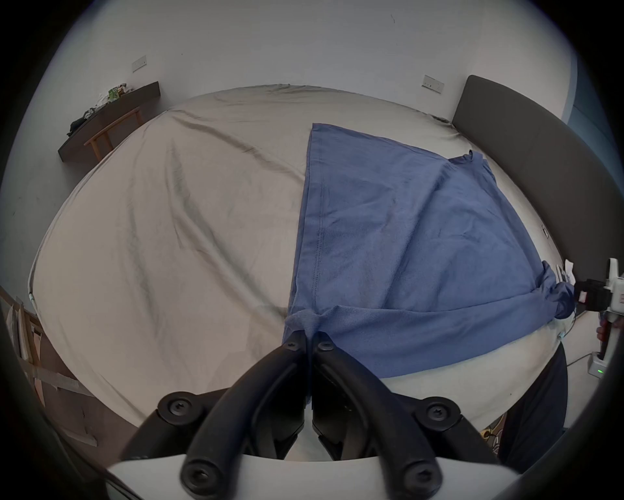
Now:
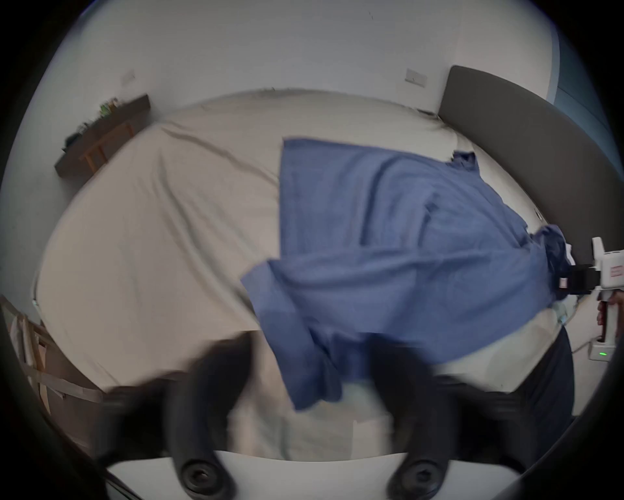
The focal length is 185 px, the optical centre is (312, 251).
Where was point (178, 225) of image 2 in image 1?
[196, 224]
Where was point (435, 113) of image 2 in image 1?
[449, 121]
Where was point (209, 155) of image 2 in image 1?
[227, 148]
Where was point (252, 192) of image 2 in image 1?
[279, 194]
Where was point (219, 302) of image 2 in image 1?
[249, 316]
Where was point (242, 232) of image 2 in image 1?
[272, 238]
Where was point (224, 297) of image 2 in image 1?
[254, 311]
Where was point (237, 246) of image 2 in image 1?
[267, 253]
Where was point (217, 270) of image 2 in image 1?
[245, 280]
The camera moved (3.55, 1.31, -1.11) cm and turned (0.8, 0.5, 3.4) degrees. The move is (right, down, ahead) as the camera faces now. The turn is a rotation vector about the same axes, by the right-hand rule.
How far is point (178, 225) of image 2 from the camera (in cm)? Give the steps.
In image 1: (196, 224)
Lens distortion: too large to triangulate
Depth by eye ~ 20.6 cm
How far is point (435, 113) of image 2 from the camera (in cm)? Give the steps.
In image 1: (449, 121)
Lens distortion: too large to triangulate
Depth by eye ~ 96.8 cm
